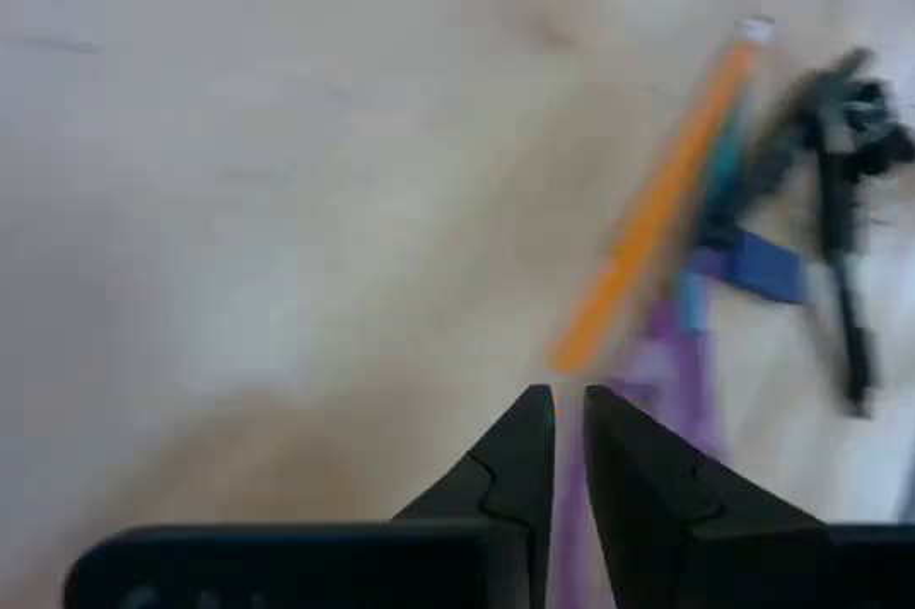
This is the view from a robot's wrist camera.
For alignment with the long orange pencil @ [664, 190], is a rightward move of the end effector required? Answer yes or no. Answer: yes
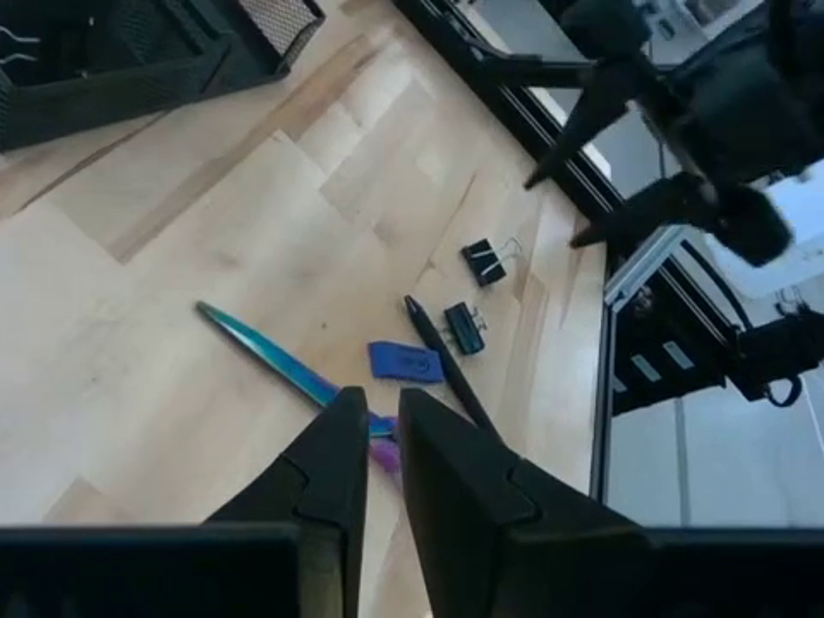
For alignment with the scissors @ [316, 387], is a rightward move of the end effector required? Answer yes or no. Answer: no
